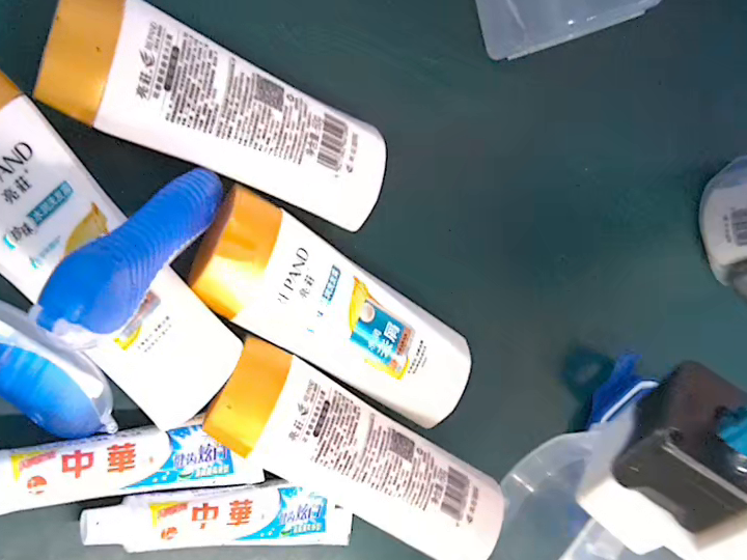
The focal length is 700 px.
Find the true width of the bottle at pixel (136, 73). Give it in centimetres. 3.6 cm.
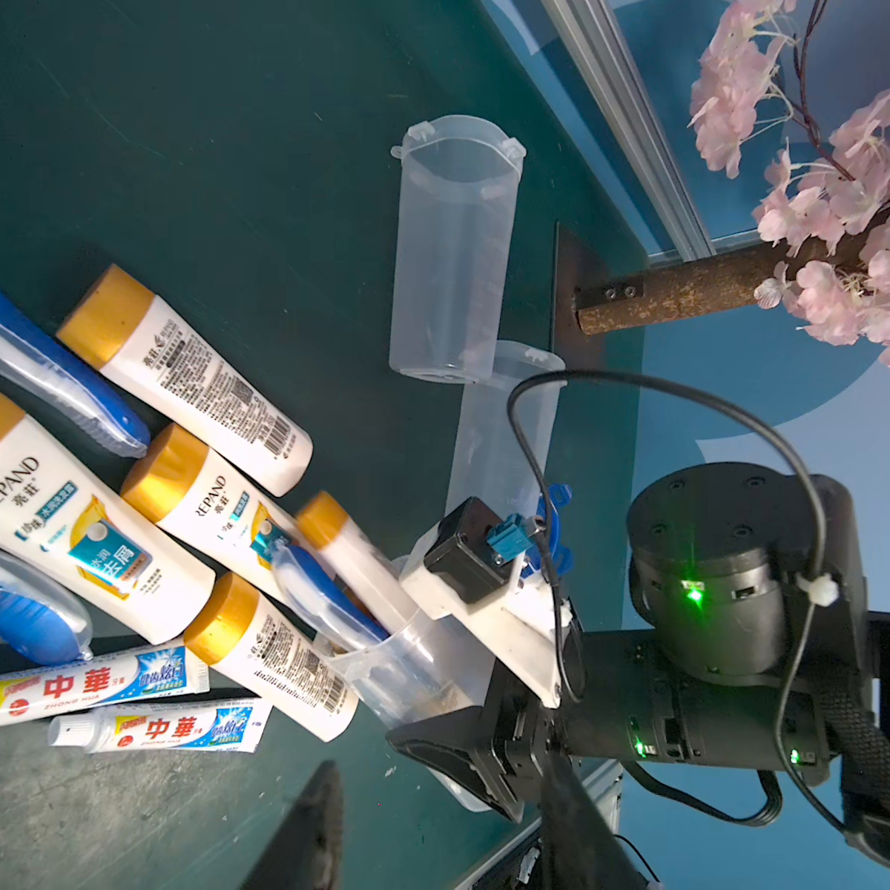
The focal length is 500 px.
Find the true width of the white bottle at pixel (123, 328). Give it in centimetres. 3.5 cm.
